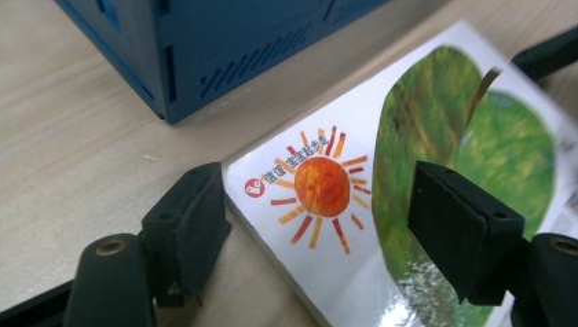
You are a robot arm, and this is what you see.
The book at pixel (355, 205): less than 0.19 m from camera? Yes
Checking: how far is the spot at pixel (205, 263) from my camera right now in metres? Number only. 0.076
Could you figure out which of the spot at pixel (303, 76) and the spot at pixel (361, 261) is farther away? spot at pixel (303, 76)
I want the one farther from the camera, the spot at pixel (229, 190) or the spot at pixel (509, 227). spot at pixel (229, 190)
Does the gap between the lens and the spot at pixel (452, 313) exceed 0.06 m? Yes
